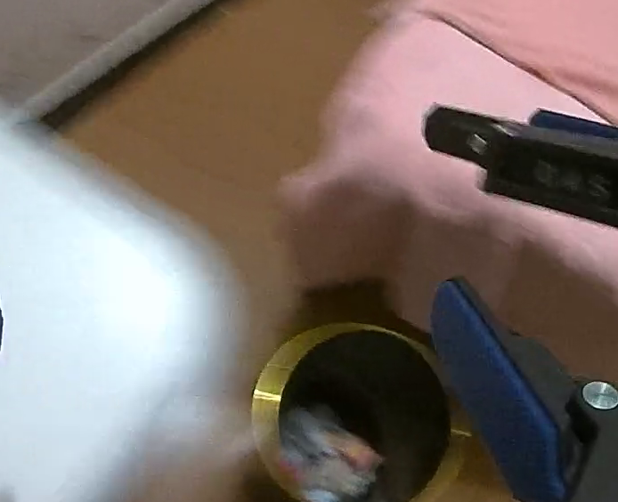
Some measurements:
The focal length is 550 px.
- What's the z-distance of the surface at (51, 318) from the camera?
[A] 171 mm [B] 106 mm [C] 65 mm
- A
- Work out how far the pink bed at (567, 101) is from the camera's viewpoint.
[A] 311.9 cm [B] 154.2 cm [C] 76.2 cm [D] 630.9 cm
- C
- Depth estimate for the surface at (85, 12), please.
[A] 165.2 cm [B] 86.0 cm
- B
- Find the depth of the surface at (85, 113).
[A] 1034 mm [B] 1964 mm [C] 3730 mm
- A
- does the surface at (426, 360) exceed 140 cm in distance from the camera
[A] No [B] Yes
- A
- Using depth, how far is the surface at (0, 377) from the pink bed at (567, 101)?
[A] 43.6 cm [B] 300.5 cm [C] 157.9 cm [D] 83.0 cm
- D
